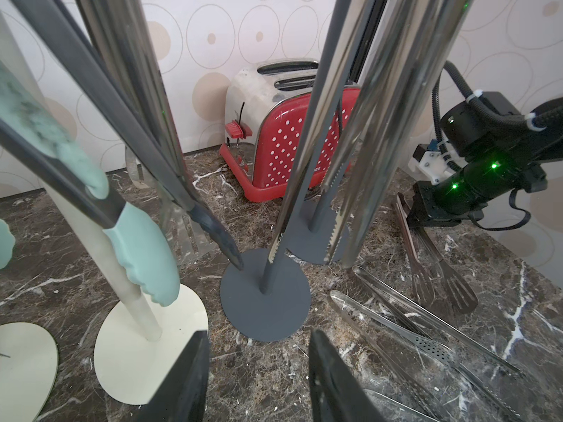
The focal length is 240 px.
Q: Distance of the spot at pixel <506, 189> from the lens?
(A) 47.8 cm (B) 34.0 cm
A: (B) 34.0 cm
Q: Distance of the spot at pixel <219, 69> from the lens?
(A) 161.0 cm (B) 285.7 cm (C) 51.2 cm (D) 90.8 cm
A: (C) 51.2 cm
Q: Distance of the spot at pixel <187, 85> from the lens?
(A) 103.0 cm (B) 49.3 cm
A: (B) 49.3 cm
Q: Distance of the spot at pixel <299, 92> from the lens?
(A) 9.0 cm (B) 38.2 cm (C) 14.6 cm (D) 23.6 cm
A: (B) 38.2 cm
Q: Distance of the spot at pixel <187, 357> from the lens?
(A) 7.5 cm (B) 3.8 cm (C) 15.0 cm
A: (A) 7.5 cm
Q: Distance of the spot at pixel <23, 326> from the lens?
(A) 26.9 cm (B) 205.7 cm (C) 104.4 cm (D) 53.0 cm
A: (A) 26.9 cm
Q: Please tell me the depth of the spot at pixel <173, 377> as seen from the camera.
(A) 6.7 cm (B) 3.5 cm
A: (A) 6.7 cm
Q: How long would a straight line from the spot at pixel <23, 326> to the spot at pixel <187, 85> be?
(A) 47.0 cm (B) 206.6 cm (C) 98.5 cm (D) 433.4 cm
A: (A) 47.0 cm
